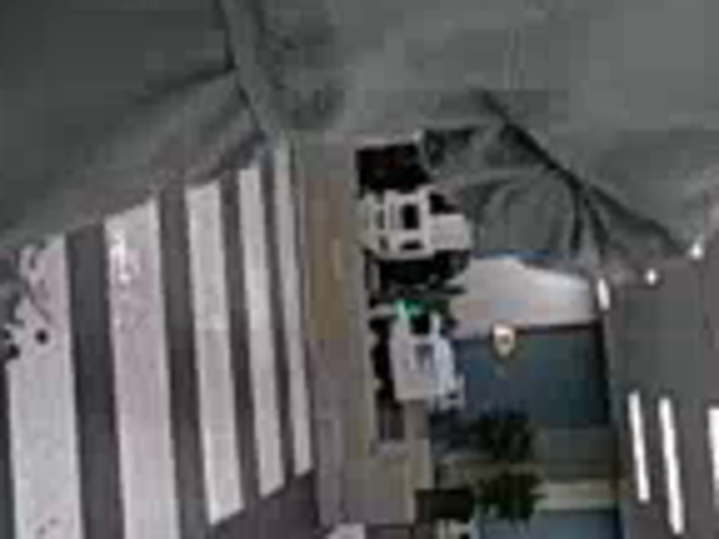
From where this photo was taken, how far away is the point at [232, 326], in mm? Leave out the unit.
4646
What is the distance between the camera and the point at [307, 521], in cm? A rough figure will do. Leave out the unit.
596
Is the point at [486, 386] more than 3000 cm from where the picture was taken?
No.
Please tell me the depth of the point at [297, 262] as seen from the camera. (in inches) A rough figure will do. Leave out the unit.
250
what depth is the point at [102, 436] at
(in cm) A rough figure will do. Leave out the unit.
295
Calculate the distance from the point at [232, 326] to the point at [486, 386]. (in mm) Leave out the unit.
9167
